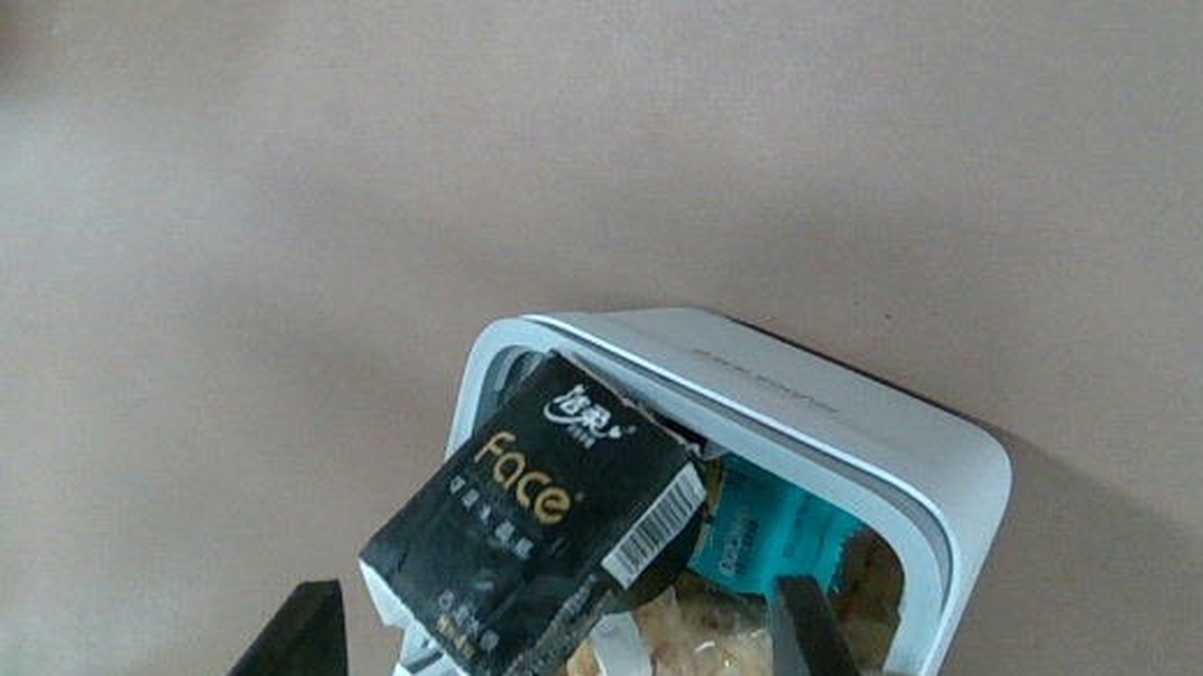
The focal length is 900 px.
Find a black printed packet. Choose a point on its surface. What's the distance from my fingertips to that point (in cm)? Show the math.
Where the fingertips would meet: pixel (557, 607), depth ≈ 16.4 cm
Black printed packet: pixel (537, 531), depth ≈ 20.3 cm
Ahead = object depth − fingertip depth = 20.3 − 16.4 = 3.9 cm
Right of the fingertips ≈ -0.7 cm
Down from the fingertips ≈ -0.3 cm
Total distance = √(ahead² + right² + down²) = √(3.9² + (-0.7)² + (-0.3)²) = 4.0 cm
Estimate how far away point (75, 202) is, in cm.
62.6
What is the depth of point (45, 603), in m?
0.67
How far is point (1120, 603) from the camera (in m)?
0.28
